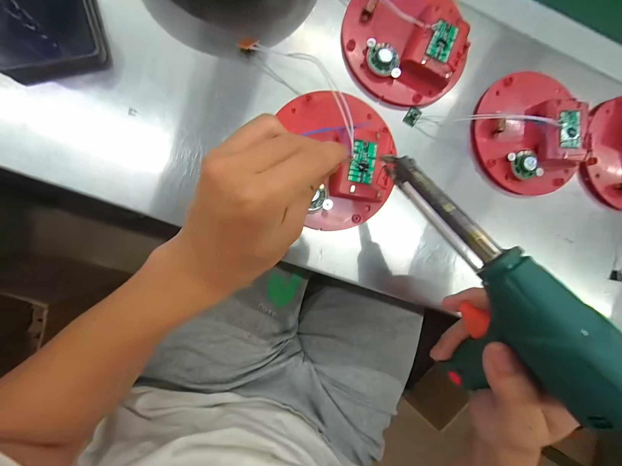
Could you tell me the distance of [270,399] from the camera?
341 mm

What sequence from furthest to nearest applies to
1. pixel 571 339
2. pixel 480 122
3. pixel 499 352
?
pixel 480 122 > pixel 499 352 > pixel 571 339

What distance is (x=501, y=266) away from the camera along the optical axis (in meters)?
0.148

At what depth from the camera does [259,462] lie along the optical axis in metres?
0.281

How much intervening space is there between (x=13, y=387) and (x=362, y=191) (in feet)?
1.041

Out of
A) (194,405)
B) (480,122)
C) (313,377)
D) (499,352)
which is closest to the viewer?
(499,352)

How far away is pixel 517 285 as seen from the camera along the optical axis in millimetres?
142

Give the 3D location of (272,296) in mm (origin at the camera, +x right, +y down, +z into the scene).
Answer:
(-53, 86, 368)

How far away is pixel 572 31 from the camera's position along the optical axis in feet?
2.097

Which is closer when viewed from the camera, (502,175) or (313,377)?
(502,175)

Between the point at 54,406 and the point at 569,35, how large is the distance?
111.1 centimetres

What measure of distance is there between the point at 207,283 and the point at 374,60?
0.774 feet

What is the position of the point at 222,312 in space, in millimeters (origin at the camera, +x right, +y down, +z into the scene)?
(-112, 101, 345)

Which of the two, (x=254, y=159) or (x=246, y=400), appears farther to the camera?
(x=246, y=400)

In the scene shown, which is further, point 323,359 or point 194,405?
point 323,359

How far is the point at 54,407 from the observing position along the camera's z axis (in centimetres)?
22.3

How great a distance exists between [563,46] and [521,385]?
88.6 centimetres

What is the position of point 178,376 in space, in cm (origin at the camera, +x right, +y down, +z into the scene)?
(-16.1, 17.5, 33.1)

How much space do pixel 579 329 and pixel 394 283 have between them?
236mm

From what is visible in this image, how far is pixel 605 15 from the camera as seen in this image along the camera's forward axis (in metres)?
0.640

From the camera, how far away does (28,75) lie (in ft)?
0.713

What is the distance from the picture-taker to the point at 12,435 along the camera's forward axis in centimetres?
21.0

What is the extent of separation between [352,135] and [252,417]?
32.9 centimetres
